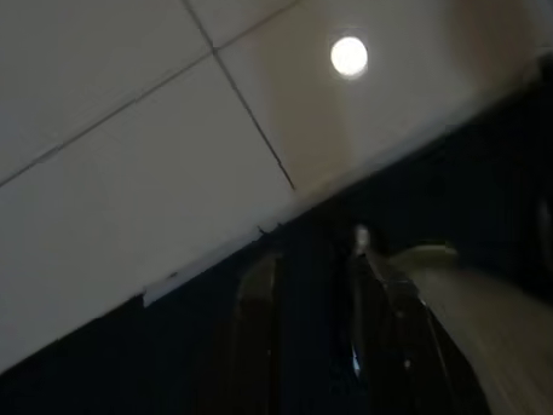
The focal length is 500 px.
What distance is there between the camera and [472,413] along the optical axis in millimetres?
67

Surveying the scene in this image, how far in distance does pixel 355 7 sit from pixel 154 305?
0.46 metres

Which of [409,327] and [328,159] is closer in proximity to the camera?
[409,327]

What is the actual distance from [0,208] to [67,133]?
12.9 cm

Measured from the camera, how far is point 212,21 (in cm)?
62.6

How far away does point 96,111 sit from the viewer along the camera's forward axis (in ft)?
2.09

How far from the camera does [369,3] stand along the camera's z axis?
2.010 ft

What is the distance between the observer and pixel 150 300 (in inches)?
25.14

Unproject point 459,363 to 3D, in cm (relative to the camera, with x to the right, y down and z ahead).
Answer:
(2.9, 2.4, 7.5)

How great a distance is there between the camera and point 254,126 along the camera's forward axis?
0.63 m

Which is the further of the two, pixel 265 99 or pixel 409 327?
pixel 265 99

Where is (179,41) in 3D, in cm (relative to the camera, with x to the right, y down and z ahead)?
(-12.3, -21.0, 63.0)

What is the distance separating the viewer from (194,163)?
63.5 cm

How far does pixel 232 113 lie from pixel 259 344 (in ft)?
1.89

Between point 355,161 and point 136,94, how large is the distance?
11.48 inches

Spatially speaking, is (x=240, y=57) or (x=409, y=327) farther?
(x=240, y=57)

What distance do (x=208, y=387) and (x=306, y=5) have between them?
61.6 centimetres

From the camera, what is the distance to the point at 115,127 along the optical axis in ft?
2.09

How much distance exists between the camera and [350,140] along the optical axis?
0.63 m

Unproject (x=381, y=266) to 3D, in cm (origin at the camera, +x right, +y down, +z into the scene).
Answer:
(2.1, 1.2, 9.9)

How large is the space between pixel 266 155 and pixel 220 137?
63 mm
